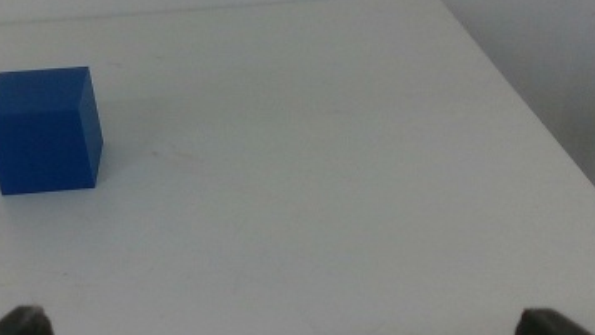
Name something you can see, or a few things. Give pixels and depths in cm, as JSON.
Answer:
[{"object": "blue cube", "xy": [42, 130], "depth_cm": 38.2}]

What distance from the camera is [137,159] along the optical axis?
43.3cm

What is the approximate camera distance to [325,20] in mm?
603

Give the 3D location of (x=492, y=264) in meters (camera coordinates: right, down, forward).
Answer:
(0.089, 0.044, 0.355)

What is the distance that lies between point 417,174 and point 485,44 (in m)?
0.310

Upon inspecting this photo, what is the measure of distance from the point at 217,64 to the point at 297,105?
8.5 cm

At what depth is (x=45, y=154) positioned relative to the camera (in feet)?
1.279

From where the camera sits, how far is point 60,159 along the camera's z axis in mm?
393

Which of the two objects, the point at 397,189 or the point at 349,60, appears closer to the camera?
the point at 397,189

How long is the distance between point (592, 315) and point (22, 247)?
0.263 metres

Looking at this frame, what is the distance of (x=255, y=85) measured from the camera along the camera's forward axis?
20.03 inches

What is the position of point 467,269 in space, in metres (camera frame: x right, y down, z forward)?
(0.077, 0.046, 0.352)

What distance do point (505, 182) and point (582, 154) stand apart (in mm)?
337

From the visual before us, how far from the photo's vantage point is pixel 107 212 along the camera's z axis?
0.390m

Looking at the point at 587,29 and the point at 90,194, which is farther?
the point at 587,29

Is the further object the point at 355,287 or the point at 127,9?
the point at 127,9

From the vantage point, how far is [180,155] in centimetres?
43.6

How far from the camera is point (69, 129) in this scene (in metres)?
0.383
